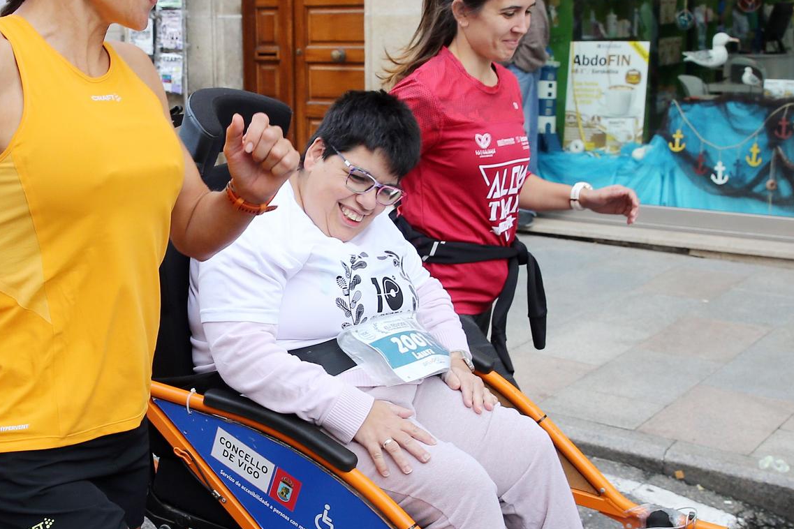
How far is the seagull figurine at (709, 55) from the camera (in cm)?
853.1
